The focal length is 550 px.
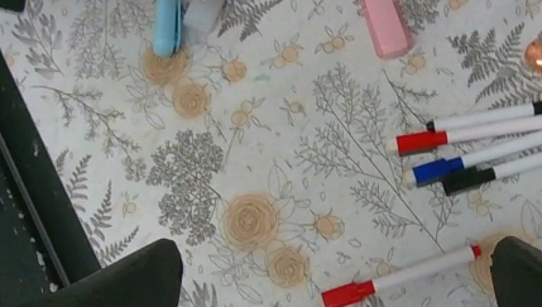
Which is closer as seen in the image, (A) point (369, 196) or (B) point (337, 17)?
(A) point (369, 196)

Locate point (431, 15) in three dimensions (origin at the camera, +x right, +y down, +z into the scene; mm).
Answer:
(118, -101, 394)

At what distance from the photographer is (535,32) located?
0.370 meters

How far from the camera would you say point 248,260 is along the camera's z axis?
1.232ft

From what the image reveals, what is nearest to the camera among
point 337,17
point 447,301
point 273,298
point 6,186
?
point 447,301

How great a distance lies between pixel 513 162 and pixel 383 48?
12.0cm

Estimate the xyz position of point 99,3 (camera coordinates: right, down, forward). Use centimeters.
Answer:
(-13.8, -12.2, 47.4)

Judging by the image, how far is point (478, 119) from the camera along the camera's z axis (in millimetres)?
353

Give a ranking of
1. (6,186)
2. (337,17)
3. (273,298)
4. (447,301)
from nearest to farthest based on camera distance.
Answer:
(447,301), (273,298), (337,17), (6,186)

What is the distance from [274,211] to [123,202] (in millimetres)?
115

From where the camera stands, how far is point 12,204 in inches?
17.21

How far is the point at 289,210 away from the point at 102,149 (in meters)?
0.155

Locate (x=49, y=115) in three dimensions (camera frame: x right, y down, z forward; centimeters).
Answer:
(-17.1, -2.9, 45.3)

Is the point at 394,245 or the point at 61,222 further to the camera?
the point at 61,222

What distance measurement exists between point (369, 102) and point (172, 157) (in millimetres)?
150

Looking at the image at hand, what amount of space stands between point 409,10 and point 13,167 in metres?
0.328

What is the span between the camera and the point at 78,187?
0.427m

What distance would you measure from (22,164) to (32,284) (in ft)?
0.317

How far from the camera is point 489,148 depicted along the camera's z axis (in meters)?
0.345

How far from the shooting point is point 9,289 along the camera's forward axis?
415mm

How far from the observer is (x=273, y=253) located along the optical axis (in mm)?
372

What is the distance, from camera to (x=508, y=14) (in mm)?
378
